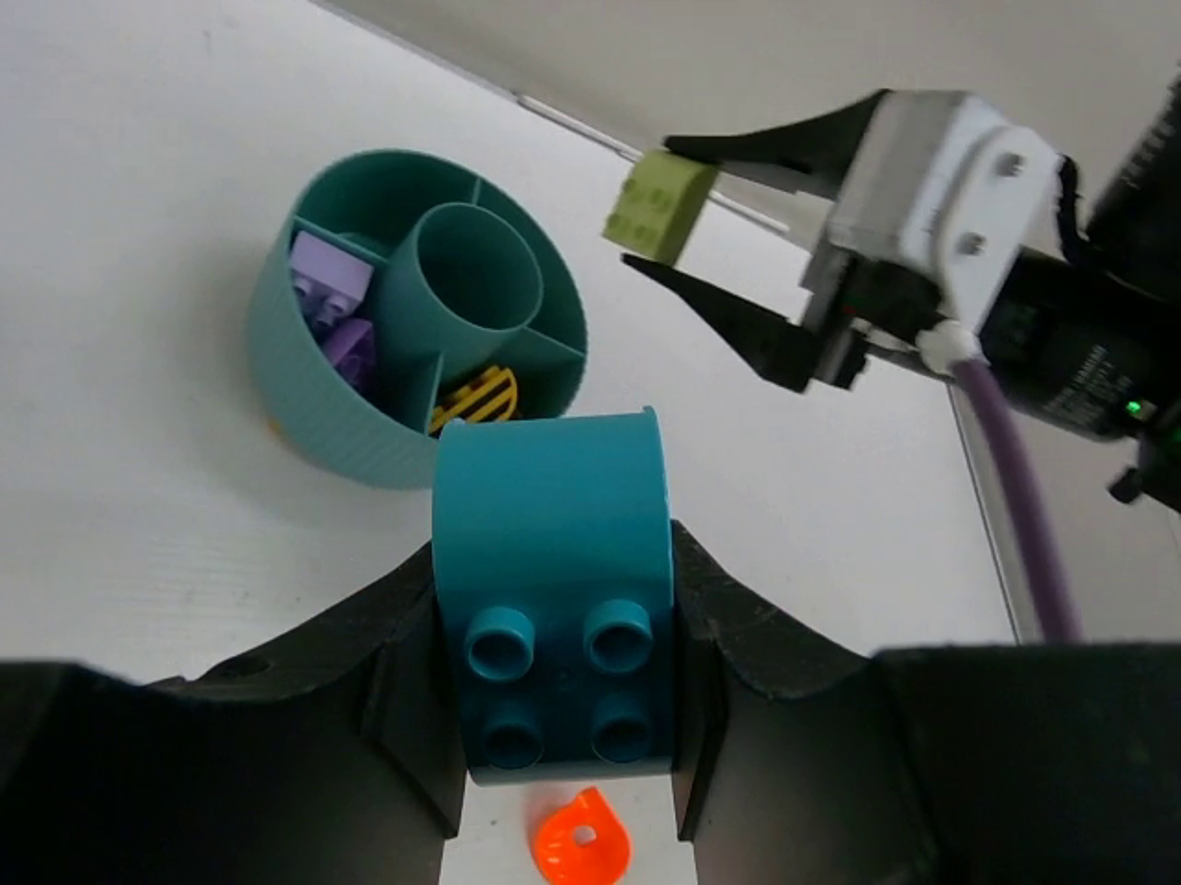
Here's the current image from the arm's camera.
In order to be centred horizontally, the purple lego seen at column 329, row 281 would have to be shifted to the right.
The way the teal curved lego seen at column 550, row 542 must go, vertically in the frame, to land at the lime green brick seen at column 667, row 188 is up.
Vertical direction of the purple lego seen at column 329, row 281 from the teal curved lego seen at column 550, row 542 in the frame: up
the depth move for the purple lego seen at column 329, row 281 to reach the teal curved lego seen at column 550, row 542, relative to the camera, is closer
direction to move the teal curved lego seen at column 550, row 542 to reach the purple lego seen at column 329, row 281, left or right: left
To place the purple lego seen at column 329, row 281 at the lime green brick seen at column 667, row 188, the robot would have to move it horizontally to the right in the image.
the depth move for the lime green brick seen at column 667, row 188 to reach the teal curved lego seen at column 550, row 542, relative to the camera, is closer
